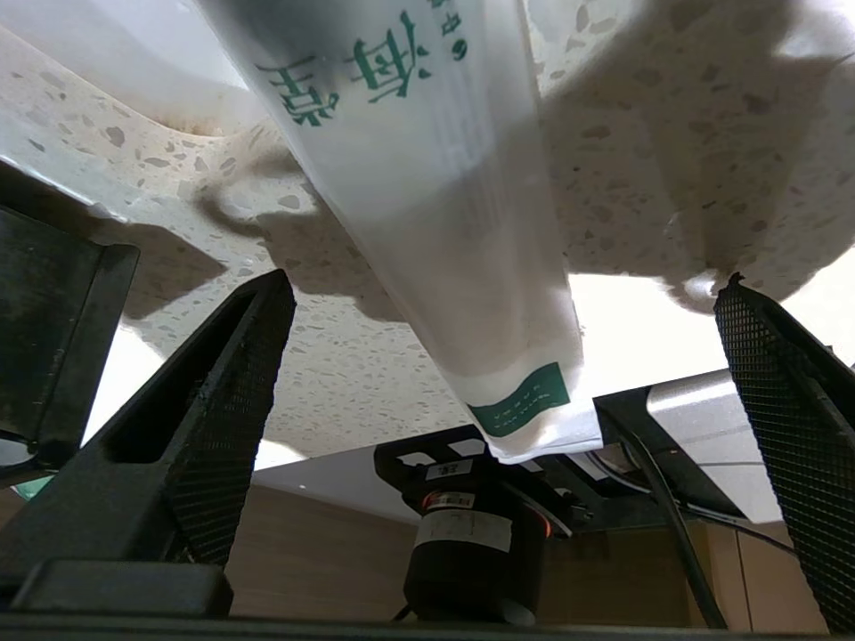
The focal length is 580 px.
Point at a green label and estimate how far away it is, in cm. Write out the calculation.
Position in the image: (503, 417)
Opposite edges: (480, 424), (563, 380)
Span in pixels = sqrt((563 - 480)^2 + (424 - 380)^2) = 94 px
Actual span ≈ 2.7 cm
Depth = focal length * actual span / span in pixels = 580 * 2.7 / 94 = 16.7 cm
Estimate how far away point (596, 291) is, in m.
0.13
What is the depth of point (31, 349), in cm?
10.0
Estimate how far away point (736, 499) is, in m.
0.32
